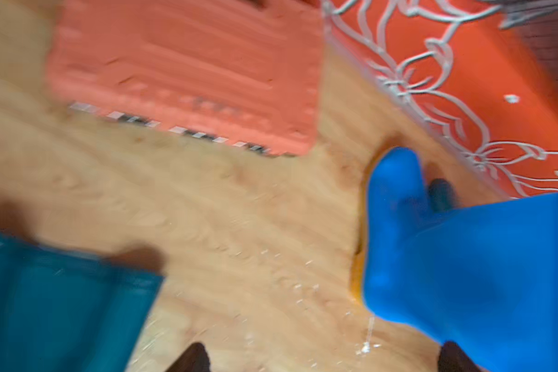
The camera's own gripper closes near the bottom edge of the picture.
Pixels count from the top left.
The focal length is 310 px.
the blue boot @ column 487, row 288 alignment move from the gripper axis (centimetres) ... right: 16.3 / down: 13.5
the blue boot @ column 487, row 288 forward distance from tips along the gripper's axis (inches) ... 6.4
